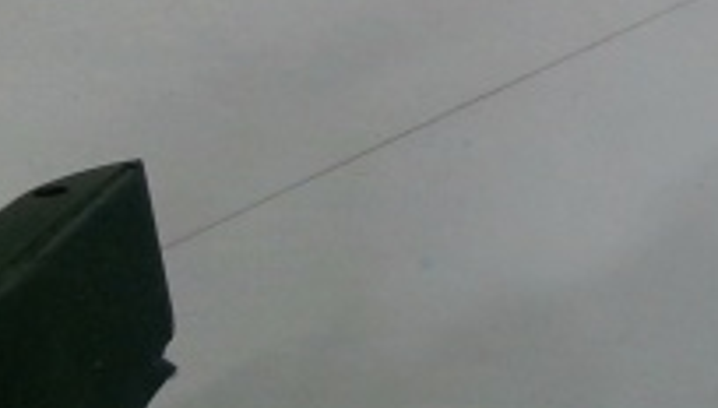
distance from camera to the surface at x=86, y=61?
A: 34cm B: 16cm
B
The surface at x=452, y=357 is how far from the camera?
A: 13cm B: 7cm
A
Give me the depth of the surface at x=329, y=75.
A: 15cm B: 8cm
A
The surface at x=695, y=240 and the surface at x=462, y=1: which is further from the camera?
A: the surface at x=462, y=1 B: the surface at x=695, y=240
A
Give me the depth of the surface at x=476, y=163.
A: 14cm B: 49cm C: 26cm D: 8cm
A
